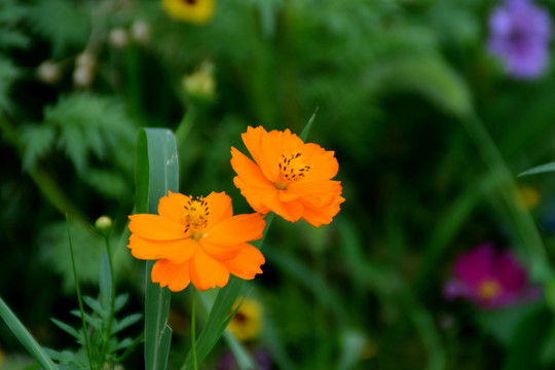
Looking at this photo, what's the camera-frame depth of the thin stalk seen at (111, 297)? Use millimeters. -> It's 376 millimeters away.
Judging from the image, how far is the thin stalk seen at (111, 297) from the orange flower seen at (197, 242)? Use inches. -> I'd say 2.2 inches.
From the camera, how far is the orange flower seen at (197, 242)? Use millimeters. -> 342 millimeters from the camera.
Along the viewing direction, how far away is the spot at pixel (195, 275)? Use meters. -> It's roughly 0.327 meters from the lens.
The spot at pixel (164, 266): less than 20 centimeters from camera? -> nope
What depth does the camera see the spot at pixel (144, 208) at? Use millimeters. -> It's 376 millimeters away.
